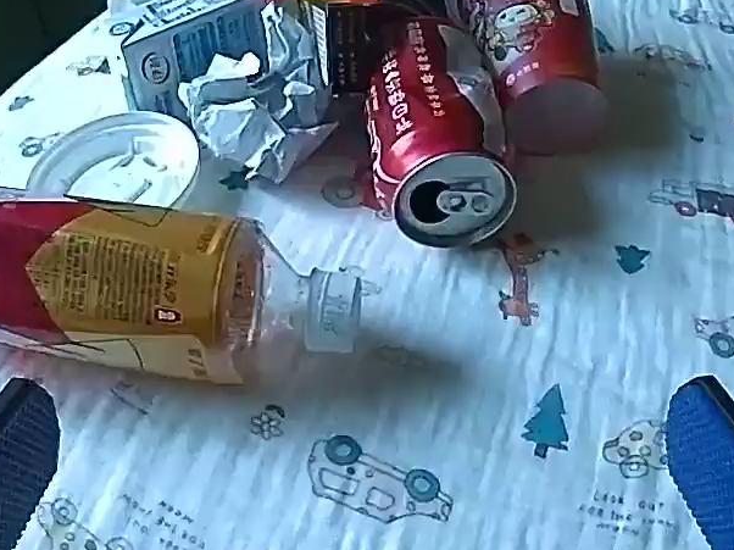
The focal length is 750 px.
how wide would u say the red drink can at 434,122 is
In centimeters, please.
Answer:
5.7 centimeters
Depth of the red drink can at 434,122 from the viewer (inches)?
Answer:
12.4 inches
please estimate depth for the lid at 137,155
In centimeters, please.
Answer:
40.4 centimeters
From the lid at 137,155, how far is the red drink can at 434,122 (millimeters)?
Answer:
178 millimeters
